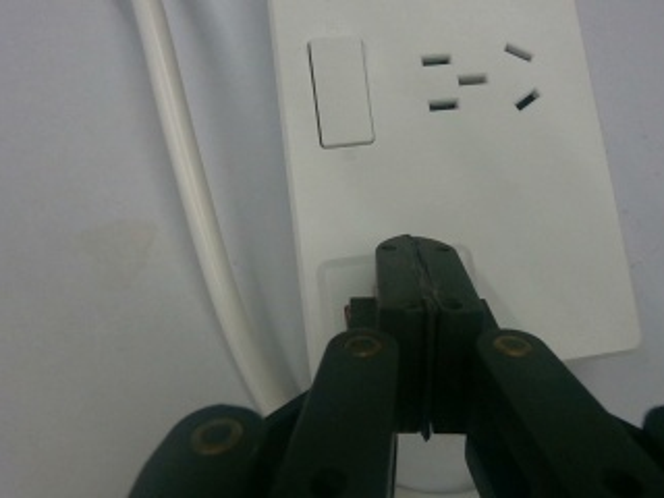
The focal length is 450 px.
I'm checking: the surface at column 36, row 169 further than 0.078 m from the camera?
Yep

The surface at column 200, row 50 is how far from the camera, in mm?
~144 mm

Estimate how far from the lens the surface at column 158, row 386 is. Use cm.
~13.2 cm

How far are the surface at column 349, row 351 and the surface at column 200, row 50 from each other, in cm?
~11.6 cm

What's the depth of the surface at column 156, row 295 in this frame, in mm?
~135 mm

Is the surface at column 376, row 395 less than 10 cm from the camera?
Yep

